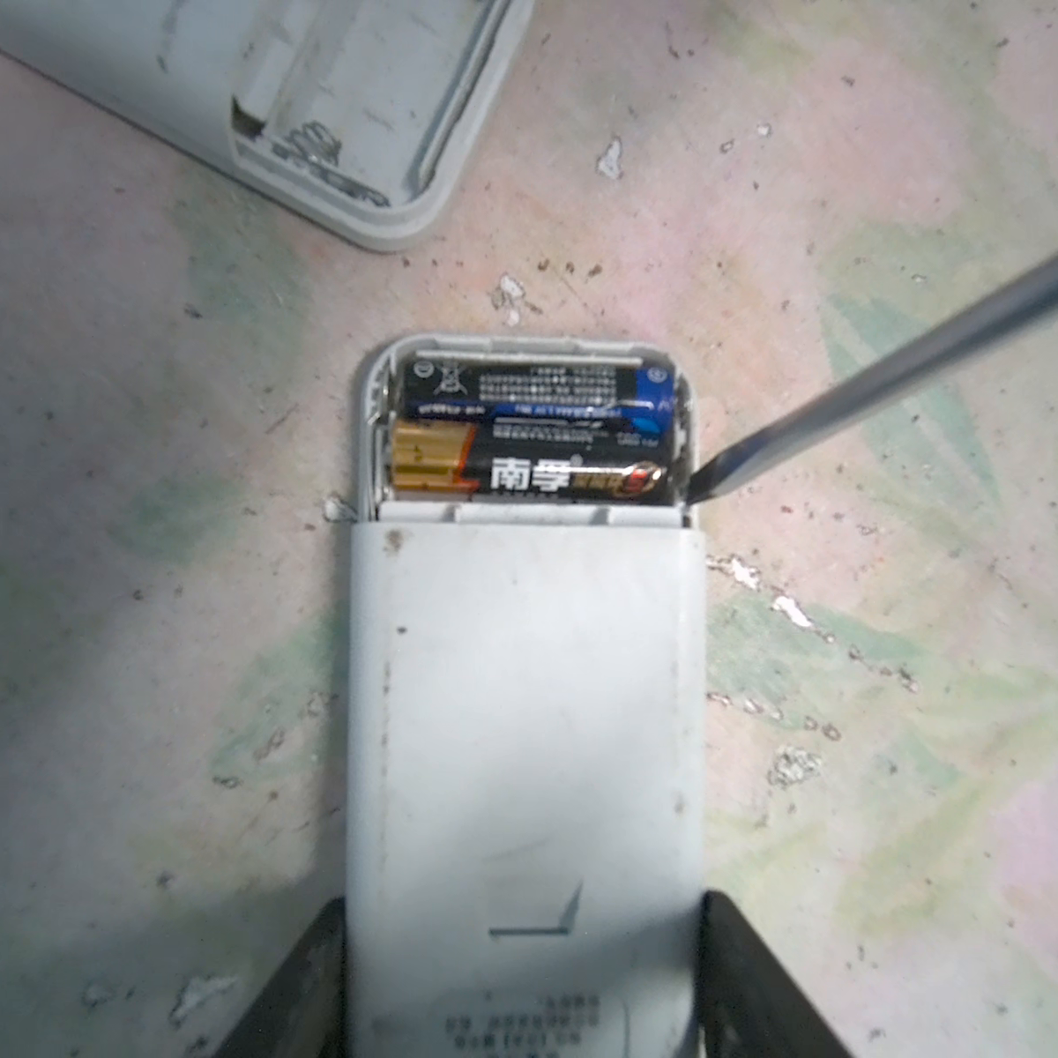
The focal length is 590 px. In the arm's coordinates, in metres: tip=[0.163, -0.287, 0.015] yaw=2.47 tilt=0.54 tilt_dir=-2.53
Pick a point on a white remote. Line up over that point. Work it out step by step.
White remote: pixel (524, 715)
Spot straight below the gripper: (516, 923)
Gap right in the image ≈ -0.001 m
Gap up in the image ≈ 0.032 m
Image right, in the arm's axes = (cos(yaw), sin(yaw)) = (cos(2.47), sin(2.47)) = (-0.783, 0.622)
Image up, in the arm's axes = (-sin(yaw), cos(yaw)) = (-0.622, -0.783)
Move = gap right * image right + gap up * image up = -0.001 * (-0.783, 0.622) + 0.032 * (-0.622, -0.783) = (-0.019, -0.026) m
New position = tip + move = (0.163, -0.287) + (-0.019, -0.026) = (0.144, -0.313) m
Length of the move = sqrt((-0.019)^2 + (-0.026)^2) = 0.032 m
Lined up before the move (within 0.02 m)? 0.032 >= 0.02, so no
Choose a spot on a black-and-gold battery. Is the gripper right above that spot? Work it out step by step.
Black-and-gold battery: pixel (524, 473)
Spot straight below the gripper: (516, 923)
Gap right in the image ≈ -0.001 m
Gap up in the image ≈ 0.066 m
Image right, in the arm's axes = (cos(yaw), sin(yaw)) = (cos(2.47), sin(2.47)) = (-0.783, 0.622)
Image up, in the arm's axes = (-sin(yaw), cos(yaw)) = (-0.622, -0.783)
Move = gap right * image right + gap up * image up = -0.001 * (-0.783, 0.622) + 0.066 * (-0.622, -0.783) = (-0.040, -0.052) m
New position = tip + move = (0.163, -0.287) + (-0.040, -0.052) = (0.123, -0.339) m
Length of the move = sqrt((-0.040)^2 + (-0.052)^2) = 0.066 m
Lined up (within 0.02 m)? 0.066 >= 0.02, so no
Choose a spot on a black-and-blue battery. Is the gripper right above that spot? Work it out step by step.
Black-and-blue battery: pixel (532, 393)
Spot straight below the gripper: (516, 923)
Gap right in the image ≈ 0.000 m
Gap up in the image ≈ 0.077 m
Image right, in the arm's axes = (cos(yaw), sin(yaw)) = (cos(2.47), sin(2.47)) = (-0.783, 0.622)
Image up, in the arm's axes = (-sin(yaw), cos(yaw)) = (-0.622, -0.783)
Move = gap right * image right + gap up * image up = 0.000 * (-0.783, 0.622) + 0.077 * (-0.622, -0.783) = (-0.048, -0.060) m
New position = tip + move = (0.163, -0.287) + (-0.048, -0.060) = (0.115, -0.347) m
Length of the move = sqrt((-0.048)^2 + (-0.060)^2) = 0.077 m
Lined up (within 0.02 m)? 0.077 >= 0.02, so no
